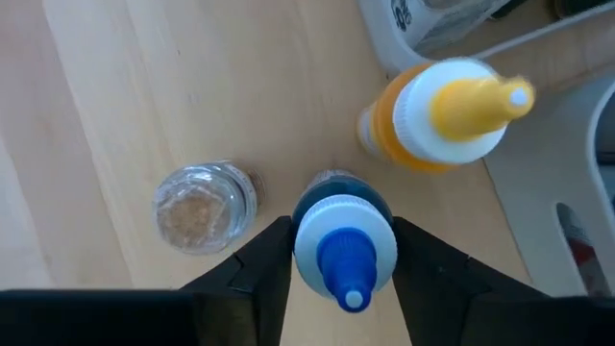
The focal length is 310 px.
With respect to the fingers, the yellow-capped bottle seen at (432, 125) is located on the right.
